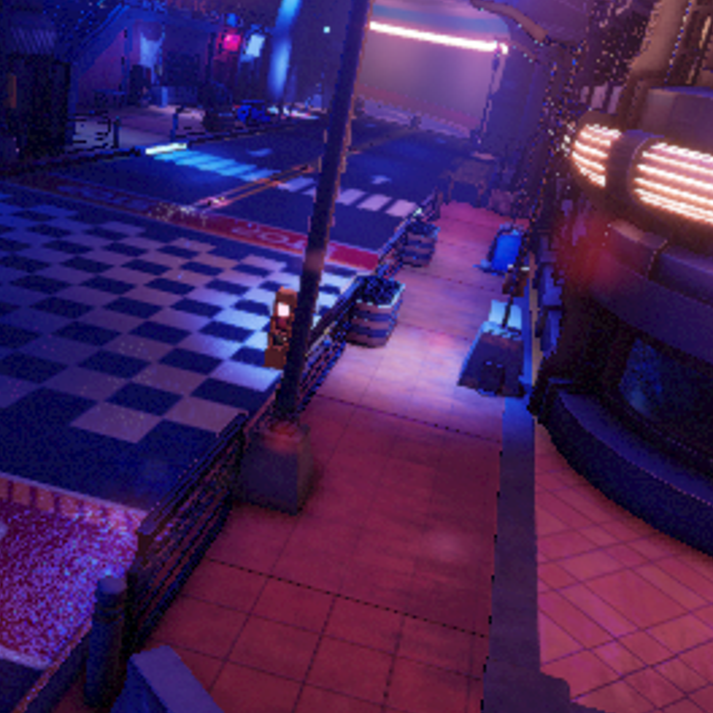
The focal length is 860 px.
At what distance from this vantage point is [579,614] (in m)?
9.07

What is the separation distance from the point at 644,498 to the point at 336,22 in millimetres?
65787

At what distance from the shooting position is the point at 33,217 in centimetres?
2079

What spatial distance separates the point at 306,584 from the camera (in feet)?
28.3

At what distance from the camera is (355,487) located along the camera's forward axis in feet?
35.4

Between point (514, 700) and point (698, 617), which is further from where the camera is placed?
point (698, 617)

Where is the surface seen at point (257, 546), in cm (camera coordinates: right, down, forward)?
(-103, 203, 909)

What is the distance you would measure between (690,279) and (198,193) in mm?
19504

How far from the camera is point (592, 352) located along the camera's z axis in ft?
45.6

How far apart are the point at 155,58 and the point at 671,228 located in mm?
41916

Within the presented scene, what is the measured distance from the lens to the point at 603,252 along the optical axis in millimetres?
12860

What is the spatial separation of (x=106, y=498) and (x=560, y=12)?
37.0 m

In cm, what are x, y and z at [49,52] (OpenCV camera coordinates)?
(-987, -978, 2851)

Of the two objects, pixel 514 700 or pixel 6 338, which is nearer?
pixel 514 700

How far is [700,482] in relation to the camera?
11.2 m

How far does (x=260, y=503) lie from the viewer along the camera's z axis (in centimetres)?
987

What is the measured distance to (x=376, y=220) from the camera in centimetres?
2975

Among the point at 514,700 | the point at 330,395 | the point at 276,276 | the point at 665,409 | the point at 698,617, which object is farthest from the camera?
the point at 276,276

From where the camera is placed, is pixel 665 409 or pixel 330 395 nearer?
pixel 665 409

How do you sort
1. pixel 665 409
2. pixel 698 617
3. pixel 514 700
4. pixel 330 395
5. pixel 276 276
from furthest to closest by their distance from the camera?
pixel 276 276 → pixel 330 395 → pixel 665 409 → pixel 698 617 → pixel 514 700

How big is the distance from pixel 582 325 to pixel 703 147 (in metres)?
3.84

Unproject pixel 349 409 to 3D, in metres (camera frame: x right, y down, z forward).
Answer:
(-0.08, 0.82, 13.12)

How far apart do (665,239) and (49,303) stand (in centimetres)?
1032
